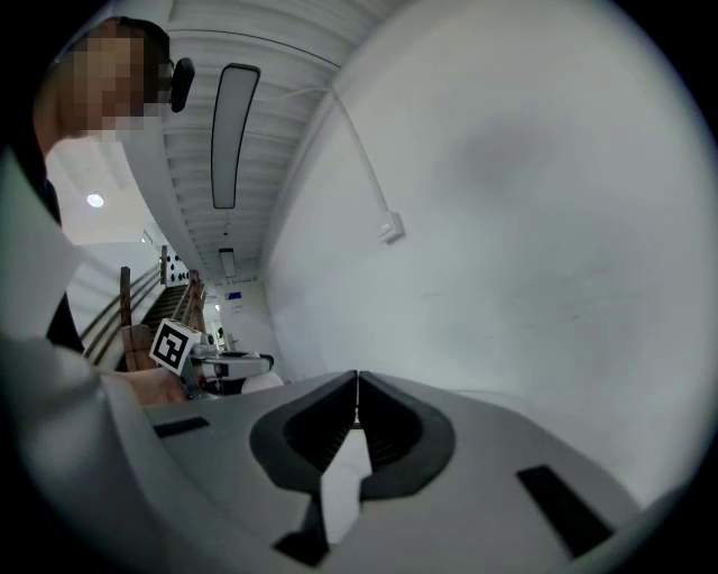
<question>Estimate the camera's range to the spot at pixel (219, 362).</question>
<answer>~19.8 centimeters</answer>
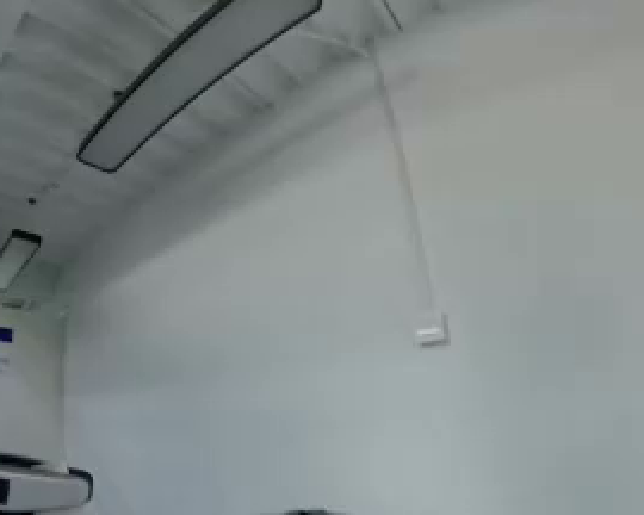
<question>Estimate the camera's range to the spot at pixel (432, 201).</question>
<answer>~115.0 centimeters</answer>
